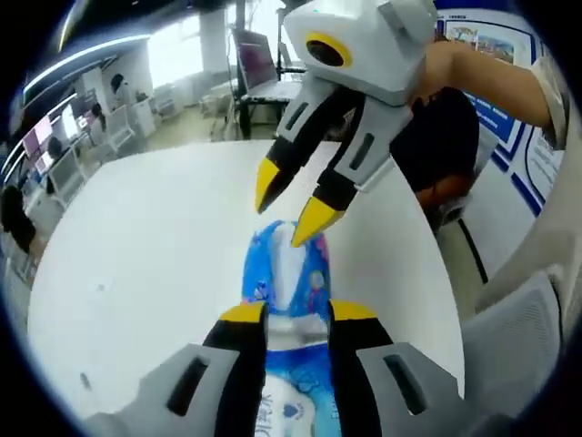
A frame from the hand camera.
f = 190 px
the white table @ <136, 264> depth (m): 0.235
the point at <393, 237> depth (m): 0.288
the point at <385, 167> depth (m): 0.112
the point at <415, 248> depth (m): 0.272
the point at <201, 133> depth (m): 2.383
the point at <317, 58> depth (m): 0.083
the point at <357, 55> distance from lens (m): 0.069
